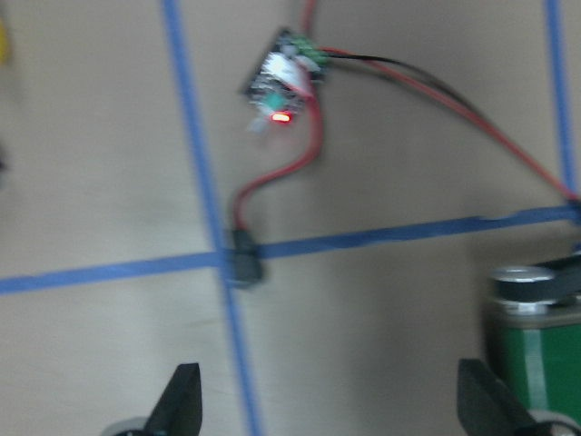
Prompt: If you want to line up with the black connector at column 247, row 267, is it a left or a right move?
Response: left

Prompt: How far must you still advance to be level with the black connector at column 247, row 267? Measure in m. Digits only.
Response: 0.116

